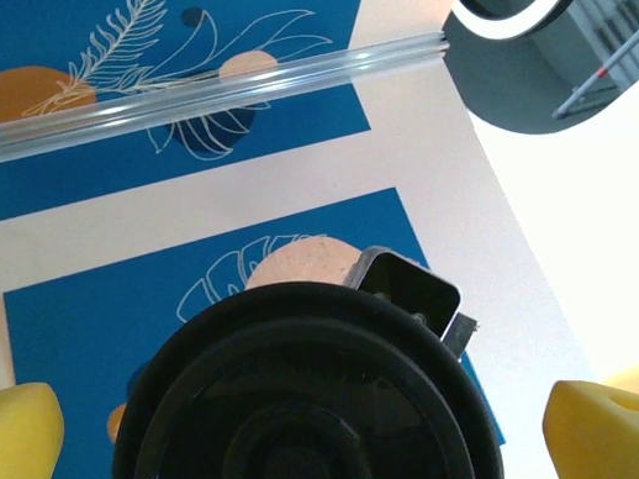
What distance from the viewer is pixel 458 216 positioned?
0.803m

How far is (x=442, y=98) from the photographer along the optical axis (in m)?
0.881

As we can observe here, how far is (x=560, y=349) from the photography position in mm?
748

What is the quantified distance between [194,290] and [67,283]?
0.594ft

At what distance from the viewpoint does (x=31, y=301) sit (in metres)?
0.660

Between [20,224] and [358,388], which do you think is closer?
[358,388]

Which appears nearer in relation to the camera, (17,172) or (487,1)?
(17,172)

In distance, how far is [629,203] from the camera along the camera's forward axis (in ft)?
4.618

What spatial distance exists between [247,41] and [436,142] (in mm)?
359

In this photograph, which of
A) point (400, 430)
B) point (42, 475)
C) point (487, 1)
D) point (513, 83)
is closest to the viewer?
point (42, 475)

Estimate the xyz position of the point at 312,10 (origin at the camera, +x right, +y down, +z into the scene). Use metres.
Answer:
(-0.010, -0.346, 0.721)

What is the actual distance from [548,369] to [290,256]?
41.6 cm

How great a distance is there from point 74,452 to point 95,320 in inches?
6.69

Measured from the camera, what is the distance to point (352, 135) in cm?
82.9

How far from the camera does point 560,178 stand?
1418 mm

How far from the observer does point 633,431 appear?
0.075 meters

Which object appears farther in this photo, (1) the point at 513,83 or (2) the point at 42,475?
(1) the point at 513,83

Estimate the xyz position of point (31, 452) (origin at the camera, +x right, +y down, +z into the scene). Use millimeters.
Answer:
(-52, 38, 84)

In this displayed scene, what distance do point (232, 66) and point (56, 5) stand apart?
0.278 metres

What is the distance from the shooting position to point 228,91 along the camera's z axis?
0.800 metres

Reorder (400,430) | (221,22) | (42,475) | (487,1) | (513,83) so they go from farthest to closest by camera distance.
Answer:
(487,1) > (513,83) > (221,22) > (400,430) > (42,475)

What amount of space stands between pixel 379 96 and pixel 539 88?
68.17 inches

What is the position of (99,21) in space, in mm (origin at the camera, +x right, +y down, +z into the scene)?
(-284, -281, 600)
